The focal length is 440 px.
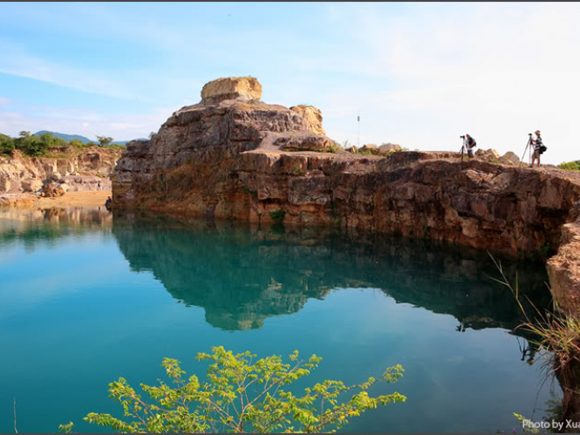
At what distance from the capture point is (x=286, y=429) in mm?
5682

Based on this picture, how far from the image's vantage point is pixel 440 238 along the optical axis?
76.8ft

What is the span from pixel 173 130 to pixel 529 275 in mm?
34383

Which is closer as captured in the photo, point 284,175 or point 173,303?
point 173,303

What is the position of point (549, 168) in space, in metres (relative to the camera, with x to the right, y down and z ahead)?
(11.25, -2.12, 18.76)

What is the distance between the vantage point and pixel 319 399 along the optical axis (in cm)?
796

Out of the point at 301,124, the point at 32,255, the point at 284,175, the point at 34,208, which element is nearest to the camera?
the point at 32,255

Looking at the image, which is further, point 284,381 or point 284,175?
point 284,175

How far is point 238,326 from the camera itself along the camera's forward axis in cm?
1215

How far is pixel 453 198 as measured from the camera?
21.8 m

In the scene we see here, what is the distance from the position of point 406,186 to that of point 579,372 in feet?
62.9

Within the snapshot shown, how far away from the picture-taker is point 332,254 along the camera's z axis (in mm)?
21816

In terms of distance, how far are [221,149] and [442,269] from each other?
24.5 m

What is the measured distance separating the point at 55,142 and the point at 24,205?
73.9 ft

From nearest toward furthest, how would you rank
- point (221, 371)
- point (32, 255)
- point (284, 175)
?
point (221, 371) < point (32, 255) < point (284, 175)

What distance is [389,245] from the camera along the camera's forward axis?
23.3m

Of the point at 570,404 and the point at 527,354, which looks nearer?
the point at 570,404

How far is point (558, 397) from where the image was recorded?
7.68m

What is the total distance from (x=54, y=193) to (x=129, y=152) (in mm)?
15485

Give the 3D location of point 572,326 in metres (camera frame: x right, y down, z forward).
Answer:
(4.20, 1.62, 6.42)

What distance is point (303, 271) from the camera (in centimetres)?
1884

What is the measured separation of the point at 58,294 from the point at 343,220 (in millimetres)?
18981

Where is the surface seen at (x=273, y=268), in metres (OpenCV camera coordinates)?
(-0.73, 2.27, 19.33)
